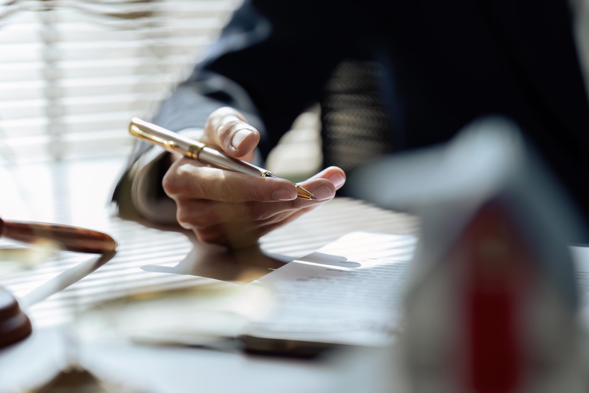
Am I right that the pen is wider than 2.5 cm?
No.
which of the document and the pen does the camera see from farther away
The pen.
The pen — how long is it?
~15.6 cm.
Determine the distance from the pen near (199, 152) to the document near (340, 292).
~18.3 cm.
